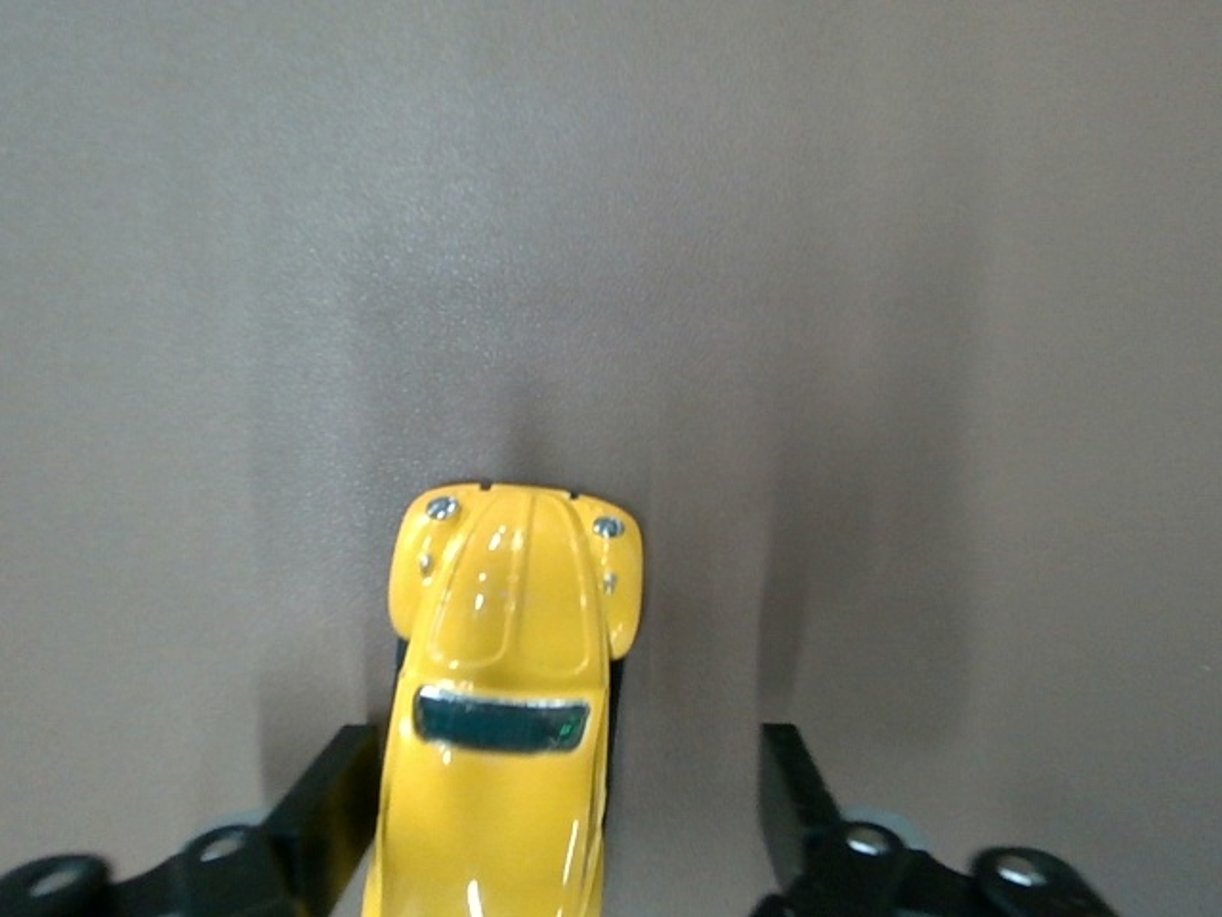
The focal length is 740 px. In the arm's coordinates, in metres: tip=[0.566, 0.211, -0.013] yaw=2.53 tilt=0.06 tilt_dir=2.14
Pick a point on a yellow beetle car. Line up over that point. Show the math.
Yellow beetle car: pixel (516, 581)
Spot straight below the gripper: (570, 746)
Offset right in the picture ≈ -0.008 m
Offset up in the picture ≈ 0.046 m
Picture right, in the arm's axes = (cos(yaw), sin(yaw)) = (cos(2.53), sin(2.53)) = (-0.819, 0.574)
Picture up, in the arm's axes = (-sin(yaw), cos(yaw)) = (-0.574, -0.819)
Move = offset right * picture right + offset up * picture up = -0.008 * (-0.819, 0.574) + 0.046 * (-0.574, -0.819) = (-0.020, -0.042) m
Target = tip + move = (0.566, 0.211) + (-0.020, -0.042) = (0.546, 0.169) m
Distance to move = sqrt((-0.020)^2 + (-0.042)^2) = 0.047 m
Lined up before the move (within 0.02 m)? 0.047 >= 0.02, so no
